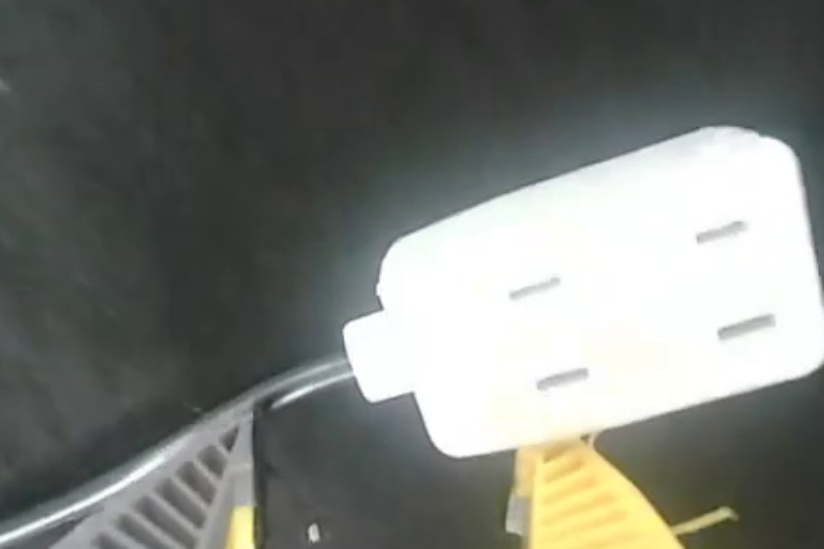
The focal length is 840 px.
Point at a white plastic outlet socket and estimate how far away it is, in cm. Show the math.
Location: (625, 289)
Edge pixels: (351, 360), (809, 237)
Apparent size = √((809 - 351)² + (360 - 237)²) = 474 px
Physical size ≈ 5.9 cm
Distance from the camera = focal length × physical size / apparent size = 840 × 5.9 / 474 = 10.5 cm
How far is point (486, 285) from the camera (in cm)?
10.4
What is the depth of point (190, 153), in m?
0.124
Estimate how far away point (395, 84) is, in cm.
12.0
